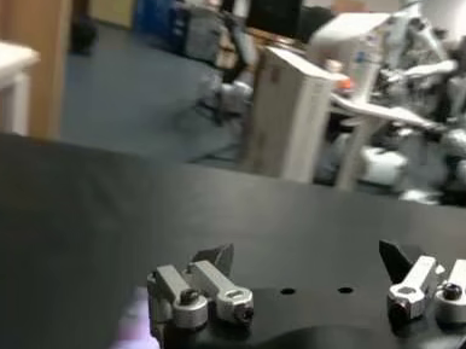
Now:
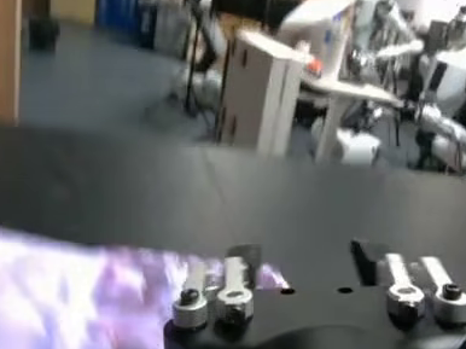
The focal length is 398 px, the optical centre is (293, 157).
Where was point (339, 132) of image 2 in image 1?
[365, 149]
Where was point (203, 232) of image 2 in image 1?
[237, 271]
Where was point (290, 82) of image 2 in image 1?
[319, 101]
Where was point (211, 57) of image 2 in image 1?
[242, 65]
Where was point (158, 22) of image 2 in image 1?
[190, 28]
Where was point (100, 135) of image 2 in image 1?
[141, 162]
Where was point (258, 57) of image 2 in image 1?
[290, 75]
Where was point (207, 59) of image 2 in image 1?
[237, 68]
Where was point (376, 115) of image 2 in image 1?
[403, 133]
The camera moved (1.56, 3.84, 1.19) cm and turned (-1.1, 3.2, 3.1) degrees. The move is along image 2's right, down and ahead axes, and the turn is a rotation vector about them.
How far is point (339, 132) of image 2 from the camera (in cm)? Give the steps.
Same point in image 1: (365, 149)
Lens distortion: small
Without the rotation = (365, 149) rotated by (1.1, -3.2, -3.1) degrees = (342, 138)
Parallax in y = 138 - 132 = 6 px, too small to triangulate
Estimated depth ≈ 306.5 cm
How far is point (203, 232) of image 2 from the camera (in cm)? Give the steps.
Same point in image 1: (237, 271)
Lens distortion: small
Without the rotation = (237, 271) rotated by (1.1, -3.2, -3.1) degrees = (221, 267)
Parallax in y = 267 - 232 = 35 px
Pixels from centre = 267 - 157 = 110 px
Depth = (focal length * move down - pixels from centre * move ahead) / parallax = (398 * 3.84 - 110 * 1.19) / 35 = (1528.32 - 130.9) / 35 = 1397.42 / 35 = 39.9 cm
